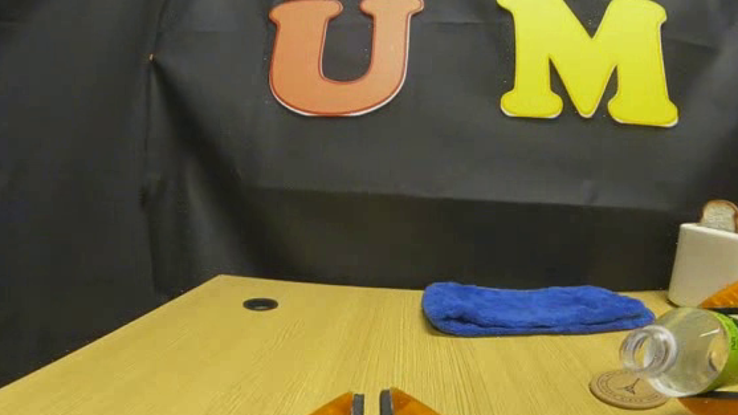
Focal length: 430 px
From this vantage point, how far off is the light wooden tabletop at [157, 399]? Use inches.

about 11.9 inches

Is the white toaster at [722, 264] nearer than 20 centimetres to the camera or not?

no

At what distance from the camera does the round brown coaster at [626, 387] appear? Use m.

about 0.331 metres

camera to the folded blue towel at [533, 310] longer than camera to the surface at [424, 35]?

no

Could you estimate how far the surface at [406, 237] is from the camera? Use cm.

about 73.8 centimetres

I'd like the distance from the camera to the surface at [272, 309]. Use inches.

about 23.4 inches

